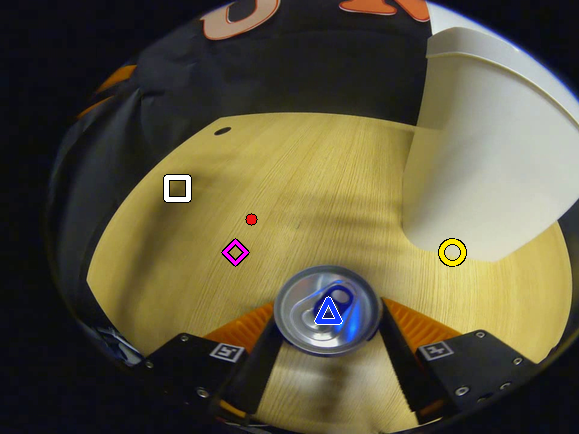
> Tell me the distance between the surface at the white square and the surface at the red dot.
About 22.3 cm.
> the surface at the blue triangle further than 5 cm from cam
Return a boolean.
True
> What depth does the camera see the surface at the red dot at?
About 26.7 cm.
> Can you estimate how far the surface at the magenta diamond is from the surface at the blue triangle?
About 16.2 cm.
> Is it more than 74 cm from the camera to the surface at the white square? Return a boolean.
False
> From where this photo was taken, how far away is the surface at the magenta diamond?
About 23.6 cm.
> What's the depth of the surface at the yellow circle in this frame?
About 17.1 cm.
